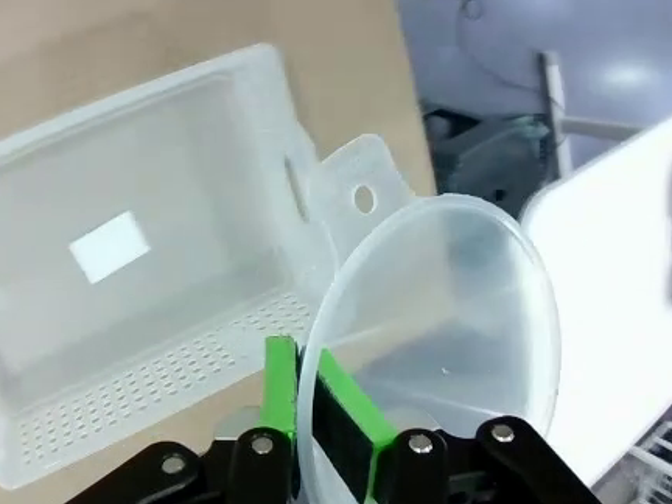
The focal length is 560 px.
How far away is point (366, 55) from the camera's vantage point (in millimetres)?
462

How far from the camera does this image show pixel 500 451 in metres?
0.11

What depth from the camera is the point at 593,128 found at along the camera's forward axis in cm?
164.2

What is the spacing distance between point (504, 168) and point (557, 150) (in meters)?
0.87

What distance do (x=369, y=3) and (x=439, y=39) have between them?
1.25 meters

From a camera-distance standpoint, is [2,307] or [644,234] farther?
[644,234]

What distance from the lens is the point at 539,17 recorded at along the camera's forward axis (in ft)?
5.83

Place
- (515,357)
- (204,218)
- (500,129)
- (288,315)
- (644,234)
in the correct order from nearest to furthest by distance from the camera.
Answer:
(515,357), (204,218), (288,315), (644,234), (500,129)

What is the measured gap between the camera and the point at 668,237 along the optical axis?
0.80 metres

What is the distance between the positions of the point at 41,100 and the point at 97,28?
6.4 centimetres

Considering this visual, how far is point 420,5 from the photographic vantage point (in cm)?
153.2

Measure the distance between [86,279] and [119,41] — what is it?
0.18 m

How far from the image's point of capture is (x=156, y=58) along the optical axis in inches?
14.81

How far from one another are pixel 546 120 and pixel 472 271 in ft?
6.22

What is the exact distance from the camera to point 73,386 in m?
0.40

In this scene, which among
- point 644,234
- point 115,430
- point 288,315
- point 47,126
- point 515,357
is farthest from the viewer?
point 644,234

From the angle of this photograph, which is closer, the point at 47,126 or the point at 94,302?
the point at 47,126

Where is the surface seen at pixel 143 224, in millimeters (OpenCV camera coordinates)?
(-143, -20, 403)

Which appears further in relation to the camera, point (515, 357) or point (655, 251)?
point (655, 251)

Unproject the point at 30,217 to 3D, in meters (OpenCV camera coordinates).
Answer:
(-0.216, -0.024, 0.359)

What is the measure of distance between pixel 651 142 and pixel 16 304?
814 millimetres

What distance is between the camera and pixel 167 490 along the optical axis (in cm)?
9.7

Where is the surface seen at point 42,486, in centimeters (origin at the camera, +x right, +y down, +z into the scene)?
(-24.4, 20.2, 40.4)
